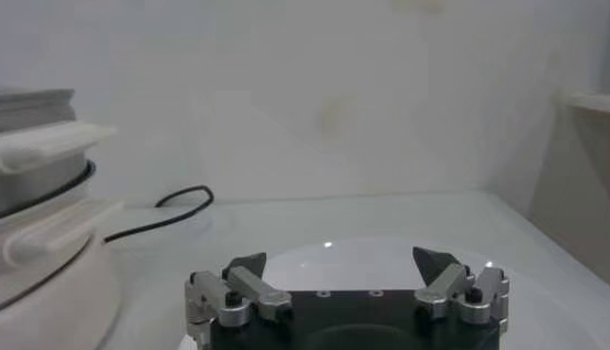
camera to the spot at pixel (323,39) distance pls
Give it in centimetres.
55.1 centimeters.
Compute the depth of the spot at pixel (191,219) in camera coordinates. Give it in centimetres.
59.2 centimeters.
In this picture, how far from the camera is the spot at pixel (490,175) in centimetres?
60.7 centimeters.
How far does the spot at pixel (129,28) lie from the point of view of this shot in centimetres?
56.0 centimeters.
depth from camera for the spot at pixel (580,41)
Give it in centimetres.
53.3 centimeters.
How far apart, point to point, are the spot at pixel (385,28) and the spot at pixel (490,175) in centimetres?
30.4 centimeters.
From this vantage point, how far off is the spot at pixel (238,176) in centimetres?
62.7 centimeters.
